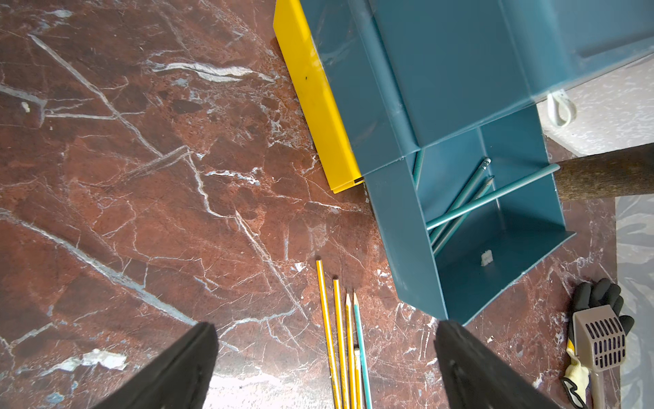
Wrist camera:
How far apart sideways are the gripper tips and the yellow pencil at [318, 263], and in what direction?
8mm to the left.

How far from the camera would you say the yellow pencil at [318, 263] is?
275mm.

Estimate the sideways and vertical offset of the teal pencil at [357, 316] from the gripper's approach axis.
40mm to the right; 157mm down.

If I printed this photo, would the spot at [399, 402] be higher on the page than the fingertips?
No.

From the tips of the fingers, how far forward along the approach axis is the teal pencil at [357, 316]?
132mm.

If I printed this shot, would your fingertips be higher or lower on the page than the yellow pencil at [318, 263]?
Lower.

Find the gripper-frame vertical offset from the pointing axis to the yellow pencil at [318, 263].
96mm down.

